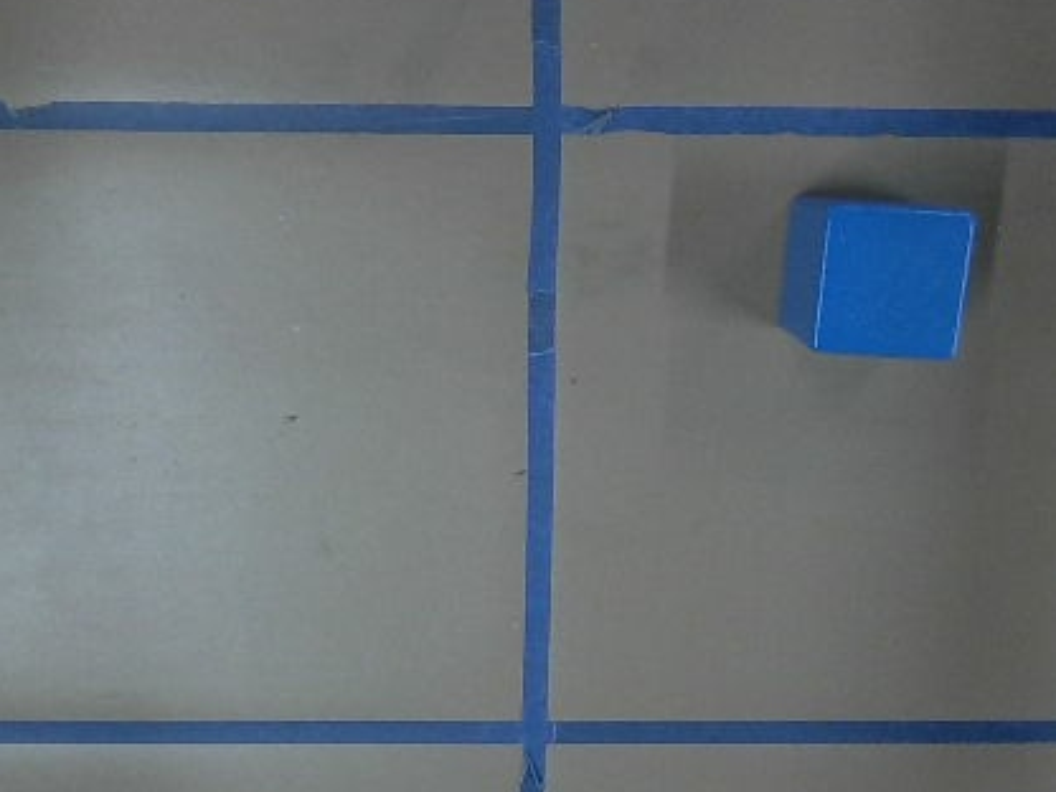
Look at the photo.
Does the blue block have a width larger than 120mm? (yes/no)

No

